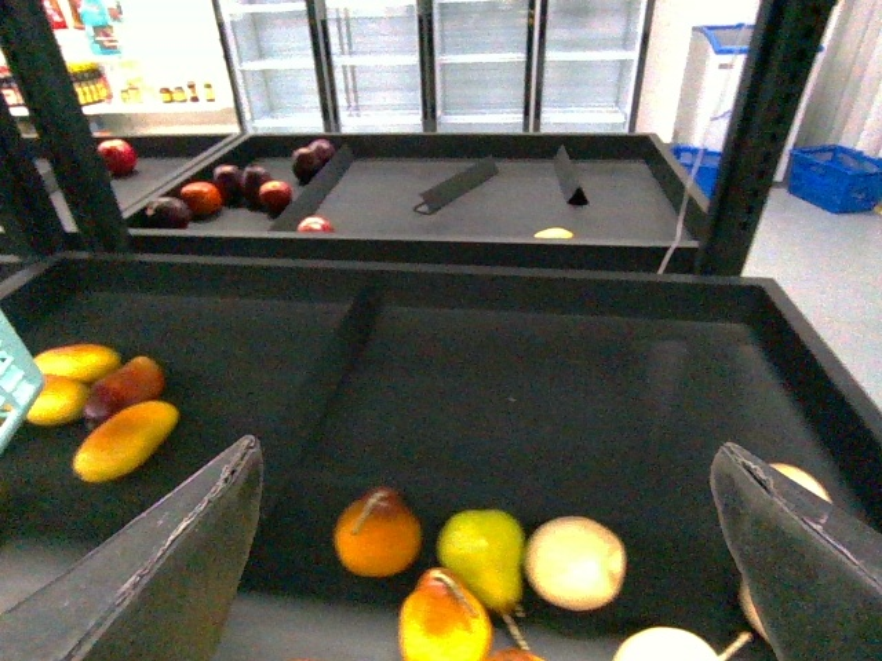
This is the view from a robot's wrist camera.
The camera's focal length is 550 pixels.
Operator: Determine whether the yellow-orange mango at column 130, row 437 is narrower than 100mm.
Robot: Yep
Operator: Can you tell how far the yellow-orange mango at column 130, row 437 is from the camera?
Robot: 623mm
